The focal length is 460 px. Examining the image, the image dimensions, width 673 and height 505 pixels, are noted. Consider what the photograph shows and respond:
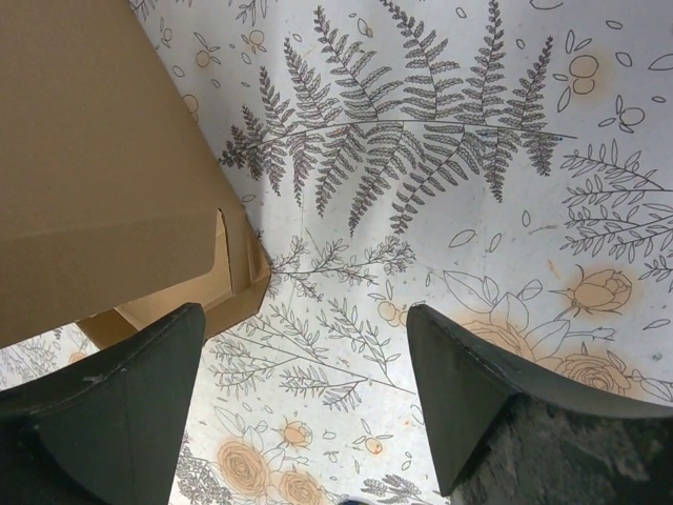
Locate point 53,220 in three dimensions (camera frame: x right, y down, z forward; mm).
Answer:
(-89, -10, 136)

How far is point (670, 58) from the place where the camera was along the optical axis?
6.23 inches

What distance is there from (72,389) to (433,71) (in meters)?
0.172

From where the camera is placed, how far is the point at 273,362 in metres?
0.255

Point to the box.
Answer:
(14, 136)

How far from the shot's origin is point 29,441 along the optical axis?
0.182ft

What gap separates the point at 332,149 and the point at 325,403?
13.4 cm

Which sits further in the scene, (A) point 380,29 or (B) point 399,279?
(B) point 399,279

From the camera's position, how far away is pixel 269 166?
229mm

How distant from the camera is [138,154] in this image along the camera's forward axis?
0.185 metres

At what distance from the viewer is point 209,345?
273 mm

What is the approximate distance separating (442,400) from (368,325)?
11.2cm

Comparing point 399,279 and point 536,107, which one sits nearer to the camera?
point 536,107

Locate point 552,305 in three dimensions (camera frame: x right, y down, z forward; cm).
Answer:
(8.7, 2.2, 19.0)

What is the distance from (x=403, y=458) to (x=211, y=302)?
0.423ft

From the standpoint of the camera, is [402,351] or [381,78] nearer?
[381,78]

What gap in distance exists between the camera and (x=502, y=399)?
8.0 centimetres

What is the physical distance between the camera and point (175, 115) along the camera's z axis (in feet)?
0.741
